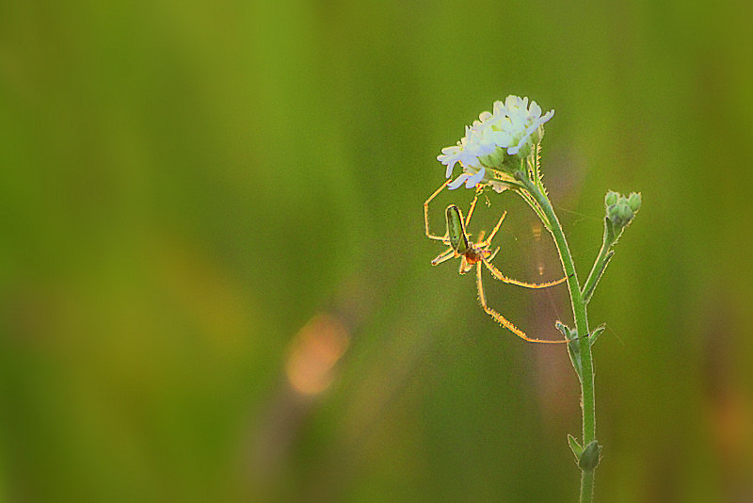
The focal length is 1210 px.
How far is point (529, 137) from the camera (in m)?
0.13
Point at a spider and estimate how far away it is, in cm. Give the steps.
Position in the image: (478, 257)
Endpoints: (431, 195), (544, 342)
Apparent size = √((544 - 431)² + (342 - 195)²) = 185 px
Real size ≈ 2.3 cm
Depth = focal length · real size / apparent size = 1210 · 2.3 / 185 = 15.0 cm
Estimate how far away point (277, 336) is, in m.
0.16
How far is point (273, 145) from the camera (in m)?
0.17
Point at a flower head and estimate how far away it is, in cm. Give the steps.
Position in the image: (495, 142)
Endpoints: (448, 186), (539, 106)
Apparent size = √((539 - 448)² + (186 - 106)²) = 121 px
Real size ≈ 1.3 cm
Depth = focal length · real size / apparent size = 1210 · 1.3 / 121 = 13.0 cm
